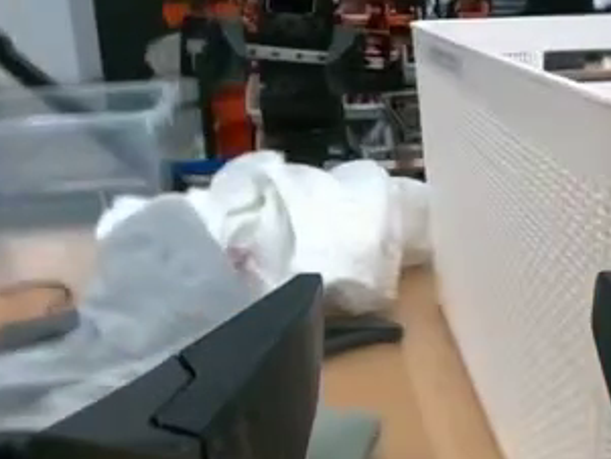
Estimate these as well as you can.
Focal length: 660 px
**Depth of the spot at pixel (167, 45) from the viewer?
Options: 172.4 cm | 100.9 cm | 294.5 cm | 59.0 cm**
294.5 cm

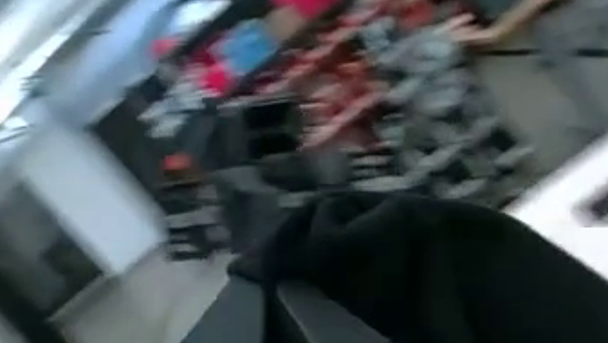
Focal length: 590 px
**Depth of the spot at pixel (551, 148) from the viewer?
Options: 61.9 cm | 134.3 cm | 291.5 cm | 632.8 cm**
291.5 cm

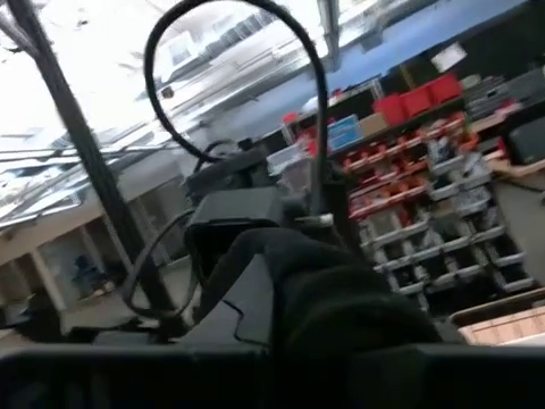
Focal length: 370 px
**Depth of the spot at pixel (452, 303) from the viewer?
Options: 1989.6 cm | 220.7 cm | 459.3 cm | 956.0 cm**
220.7 cm

